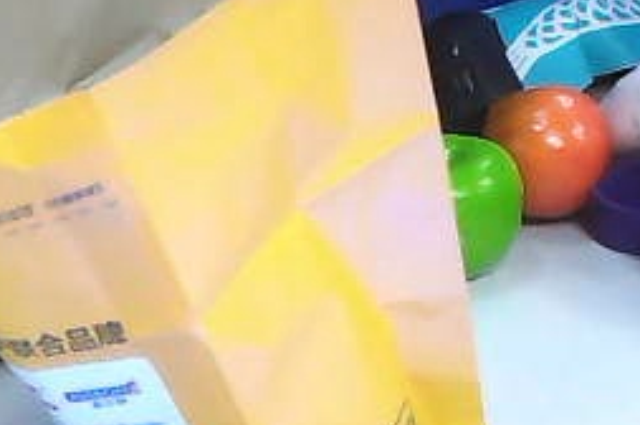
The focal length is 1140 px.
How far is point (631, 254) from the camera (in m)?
0.644
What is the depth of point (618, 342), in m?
0.574
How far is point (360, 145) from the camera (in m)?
0.294
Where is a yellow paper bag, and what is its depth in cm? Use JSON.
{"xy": [137, 112], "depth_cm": 24.9}
